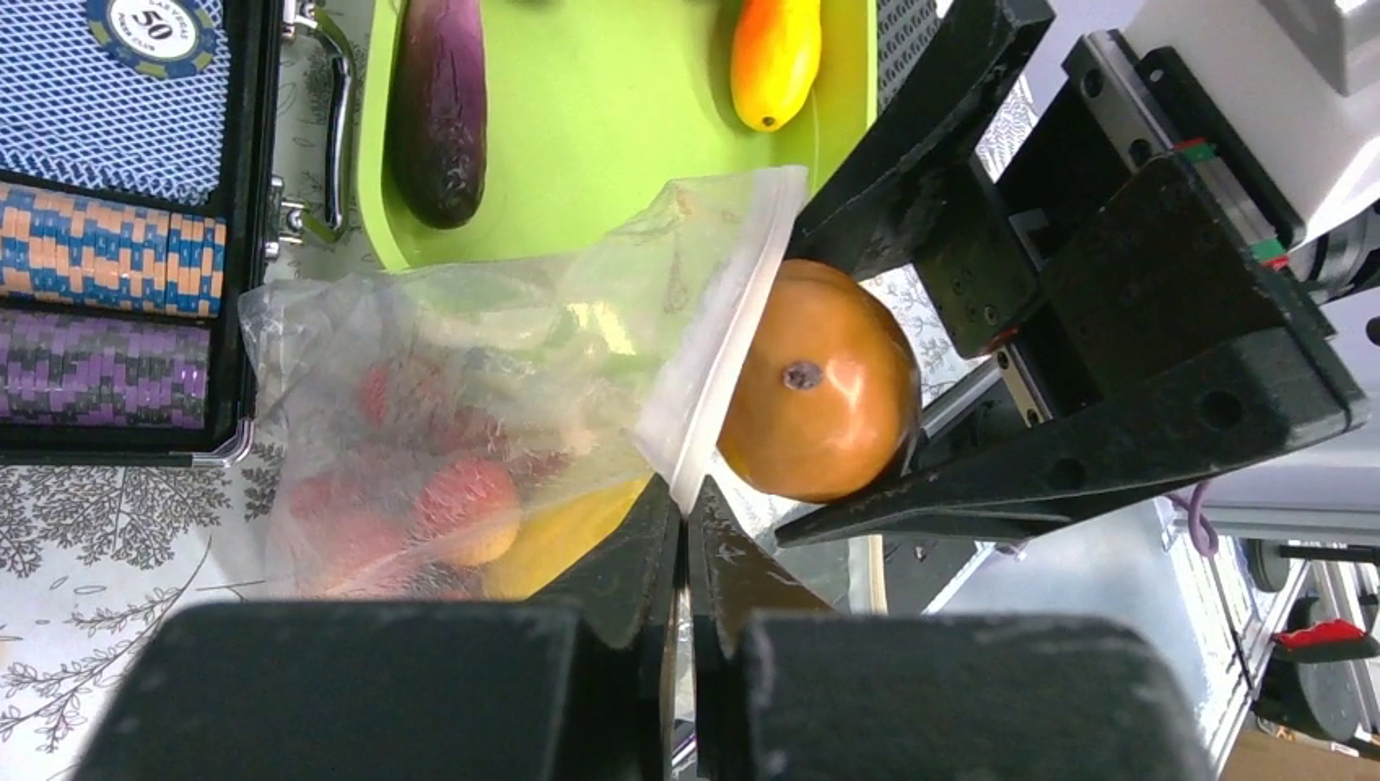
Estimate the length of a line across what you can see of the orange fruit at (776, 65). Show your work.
Physical size ≈ 5.7 cm
Opposite edges: (729, 65), (819, 65)
Size in the image = 819 − 729 = 90 px
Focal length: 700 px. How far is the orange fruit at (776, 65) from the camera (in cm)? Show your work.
Distance from the camera = focal length × physical size / size in the image = 700 × 5.7 / 90 = 44.3 cm
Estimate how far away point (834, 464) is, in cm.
16.8
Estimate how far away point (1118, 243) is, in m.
0.150
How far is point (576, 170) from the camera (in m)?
0.400
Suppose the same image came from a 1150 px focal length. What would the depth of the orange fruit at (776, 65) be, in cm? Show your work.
Distance from the camera = focal length × physical size / size in the image = 1150 × 5.7 / 90 = 72.8 cm
